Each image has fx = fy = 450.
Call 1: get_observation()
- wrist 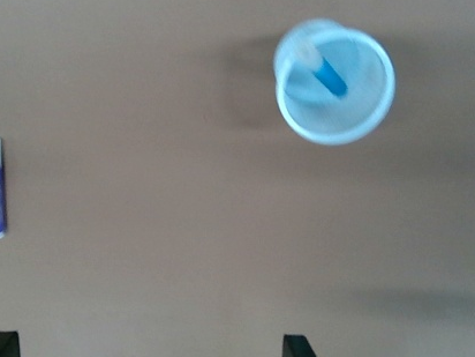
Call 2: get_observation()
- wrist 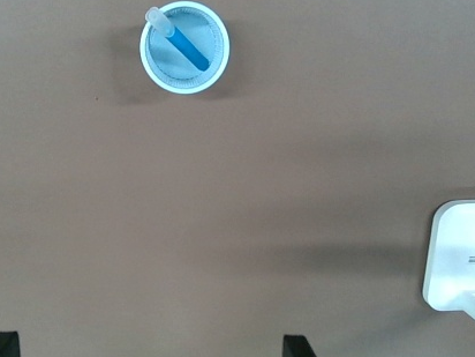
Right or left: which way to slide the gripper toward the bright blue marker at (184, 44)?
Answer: right
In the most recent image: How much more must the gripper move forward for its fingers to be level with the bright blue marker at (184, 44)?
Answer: roughly 13.4 inches
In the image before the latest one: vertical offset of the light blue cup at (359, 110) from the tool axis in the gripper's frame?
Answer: 3.8 inches up
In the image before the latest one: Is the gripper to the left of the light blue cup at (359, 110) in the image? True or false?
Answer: true
